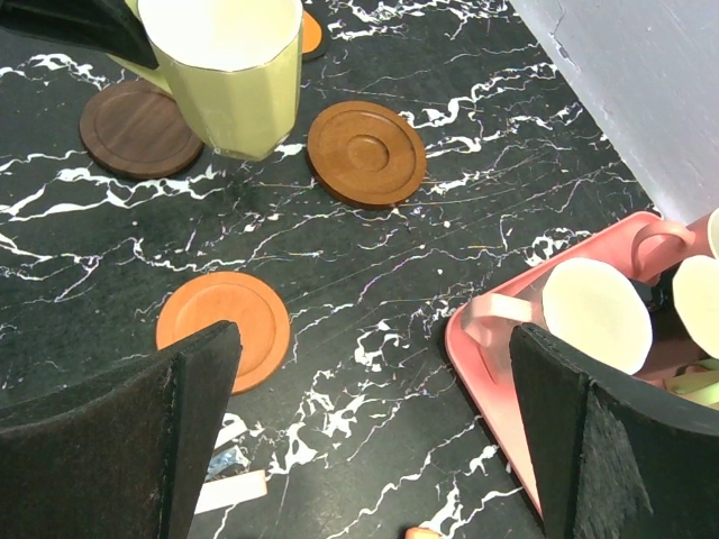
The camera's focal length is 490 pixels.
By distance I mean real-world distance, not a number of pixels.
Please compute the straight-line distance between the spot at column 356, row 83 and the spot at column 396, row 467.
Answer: About 13.8 inches.
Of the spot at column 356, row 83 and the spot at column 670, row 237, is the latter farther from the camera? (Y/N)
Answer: N.
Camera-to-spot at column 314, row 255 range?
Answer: About 15.7 inches.
